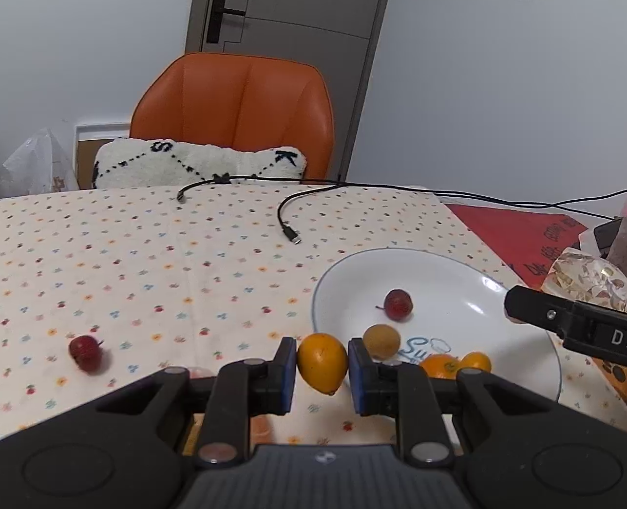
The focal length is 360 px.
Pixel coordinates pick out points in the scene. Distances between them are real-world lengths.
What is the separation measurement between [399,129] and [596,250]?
1.069 m

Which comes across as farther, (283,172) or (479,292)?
(283,172)

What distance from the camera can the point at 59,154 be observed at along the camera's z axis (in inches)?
46.97

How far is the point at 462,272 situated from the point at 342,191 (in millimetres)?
249

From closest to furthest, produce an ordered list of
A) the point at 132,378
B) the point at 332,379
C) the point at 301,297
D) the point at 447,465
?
the point at 447,465
the point at 332,379
the point at 132,378
the point at 301,297

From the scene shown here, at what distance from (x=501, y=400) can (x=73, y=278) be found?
12.76 inches

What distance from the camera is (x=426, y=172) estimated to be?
4.222 ft

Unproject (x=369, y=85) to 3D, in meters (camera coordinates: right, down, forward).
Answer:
(0.266, -0.821, 1.611)

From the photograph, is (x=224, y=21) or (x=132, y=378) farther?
(x=224, y=21)

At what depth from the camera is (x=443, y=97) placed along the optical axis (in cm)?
115.5

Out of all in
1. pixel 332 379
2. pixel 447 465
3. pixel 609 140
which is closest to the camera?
pixel 447 465

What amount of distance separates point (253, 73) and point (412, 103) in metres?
0.793

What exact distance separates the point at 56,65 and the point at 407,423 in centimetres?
173.9

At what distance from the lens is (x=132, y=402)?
0.264ft

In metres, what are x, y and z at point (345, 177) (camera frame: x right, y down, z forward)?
(0.169, -0.409, 1.895)

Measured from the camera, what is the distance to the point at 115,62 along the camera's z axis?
3.970 feet

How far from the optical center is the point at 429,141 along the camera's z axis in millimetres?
1253

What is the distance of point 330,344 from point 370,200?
1.266 ft

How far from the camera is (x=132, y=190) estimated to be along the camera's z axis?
0.422 metres

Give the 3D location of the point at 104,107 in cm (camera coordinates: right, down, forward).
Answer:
(-91.4, -64.2, 129.8)

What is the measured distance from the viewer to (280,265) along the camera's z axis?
1.126ft

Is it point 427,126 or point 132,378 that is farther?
point 427,126

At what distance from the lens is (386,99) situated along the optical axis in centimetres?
148.9
